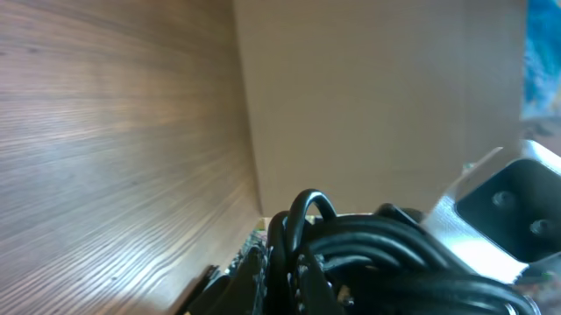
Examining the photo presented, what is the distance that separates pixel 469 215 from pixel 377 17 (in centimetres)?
80.4

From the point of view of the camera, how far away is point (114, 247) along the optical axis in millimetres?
398

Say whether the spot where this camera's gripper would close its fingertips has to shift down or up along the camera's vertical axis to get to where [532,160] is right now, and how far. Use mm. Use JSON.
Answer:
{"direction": "up", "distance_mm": 33}

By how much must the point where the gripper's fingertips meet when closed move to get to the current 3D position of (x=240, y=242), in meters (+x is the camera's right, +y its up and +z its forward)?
(-0.117, -0.213, 0.733)

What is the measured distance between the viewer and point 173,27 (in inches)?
21.98

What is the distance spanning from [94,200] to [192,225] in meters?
0.242

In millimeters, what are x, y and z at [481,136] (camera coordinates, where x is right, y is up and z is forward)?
(584, 65, 820)

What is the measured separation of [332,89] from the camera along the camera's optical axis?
0.872m

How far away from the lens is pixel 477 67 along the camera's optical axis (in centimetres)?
77.8

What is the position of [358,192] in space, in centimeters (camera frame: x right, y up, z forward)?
(25.6, -11.2, 94.5)

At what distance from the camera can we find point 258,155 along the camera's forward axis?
0.975 metres

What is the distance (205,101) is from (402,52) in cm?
56.8

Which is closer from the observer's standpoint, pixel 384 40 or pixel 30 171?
pixel 30 171

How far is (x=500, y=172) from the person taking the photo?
12.3 cm

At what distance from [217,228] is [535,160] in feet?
2.154

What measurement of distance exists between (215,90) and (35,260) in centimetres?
51.6

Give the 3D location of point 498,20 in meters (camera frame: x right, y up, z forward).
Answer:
(0.573, 0.364, 0.741)

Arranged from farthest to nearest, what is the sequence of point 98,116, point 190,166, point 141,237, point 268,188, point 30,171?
point 268,188, point 190,166, point 141,237, point 98,116, point 30,171

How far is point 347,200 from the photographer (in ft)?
3.148

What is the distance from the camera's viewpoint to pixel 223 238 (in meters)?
0.718

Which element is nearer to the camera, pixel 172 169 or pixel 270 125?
pixel 172 169

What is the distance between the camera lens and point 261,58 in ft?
2.919

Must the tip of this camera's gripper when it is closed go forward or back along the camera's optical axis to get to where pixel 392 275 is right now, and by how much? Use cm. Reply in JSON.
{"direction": "forward", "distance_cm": 1.9}

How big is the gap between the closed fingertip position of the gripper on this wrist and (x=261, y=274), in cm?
2.2

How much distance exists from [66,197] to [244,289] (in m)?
0.368

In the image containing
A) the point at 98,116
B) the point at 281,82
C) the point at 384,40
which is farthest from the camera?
the point at 281,82

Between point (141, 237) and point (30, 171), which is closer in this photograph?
point (30, 171)
